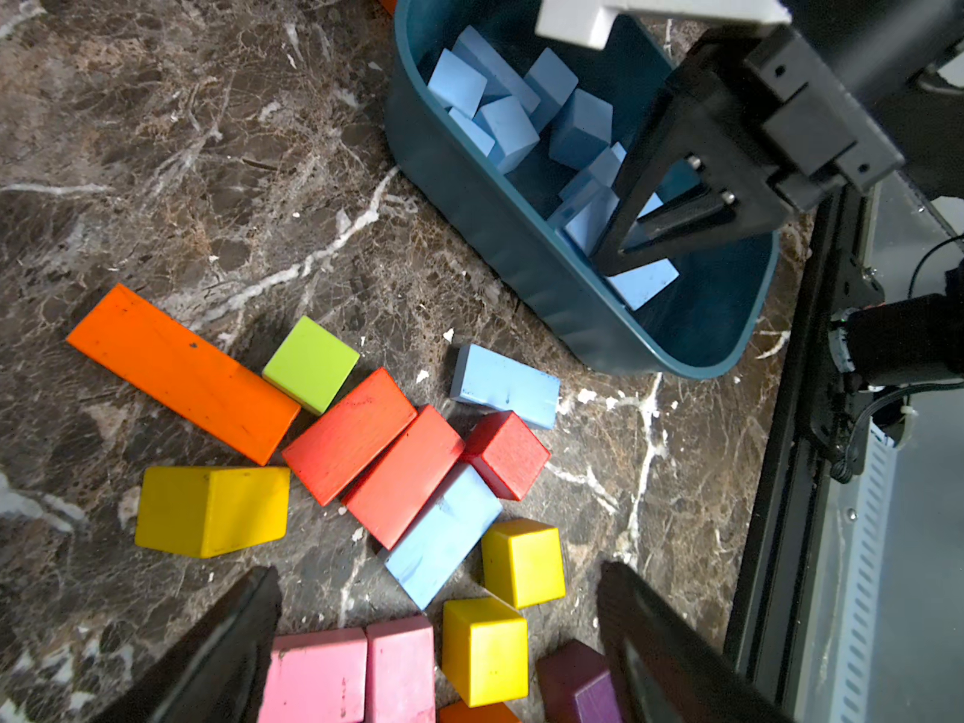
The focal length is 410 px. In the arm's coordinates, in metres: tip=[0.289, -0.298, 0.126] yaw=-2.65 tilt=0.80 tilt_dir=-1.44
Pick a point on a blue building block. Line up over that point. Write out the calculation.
Blue building block: pixel (456, 518)
Going straight down, the gripper lands at: (359, 527)
Offset right in the image ≈ 0.047 m
Offset up in the image ≈ 0.002 m
Image right, in the arm's axes = (cos(yaw), sin(yaw)) = (cos(-2.65), sin(-2.65)) = (-0.882, -0.472)
Image up, in the arm's axes = (-sin(yaw), cos(yaw)) = (0.472, -0.882)
Move = offset right * image right + offset up * image up = 0.047 * (-0.882, -0.472) + 0.002 * (0.472, -0.882) = (-0.041, -0.024) m
New position = tip + move = (0.289, -0.298) + (-0.041, -0.024) = (0.248, -0.322) m
Distance to move = sqrt((-0.041)^2 + (-0.024)^2) = 0.048 m
Already lined up (within 0.02 m)? 0.048 >= 0.02, so no
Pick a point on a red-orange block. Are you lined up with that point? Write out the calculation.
Red-orange block: pixel (126, 335)
Going straight down, the gripper lands at: (359, 527)
Offset right in the image ≈ -0.097 m
Offset up in the image ≈ 0.073 m
Image right, in the arm's axes = (cos(yaw), sin(yaw)) = (cos(-2.65), sin(-2.65)) = (-0.882, -0.472)
Image up, in the arm's axes = (-sin(yaw), cos(yaw)) = (0.472, -0.882)
Move = offset right * image right + offset up * image up = -0.097 * (-0.882, -0.472) + 0.073 * (0.472, -0.882) = (0.120, -0.019) m
New position = tip + move = (0.289, -0.298) + (0.120, -0.019) = (0.409, -0.317) m
Distance to move = sqrt(0.120^2 + (-0.019)^2) = 0.121 m
Lined up (within 0.02 m)? 0.121 >= 0.02, so no
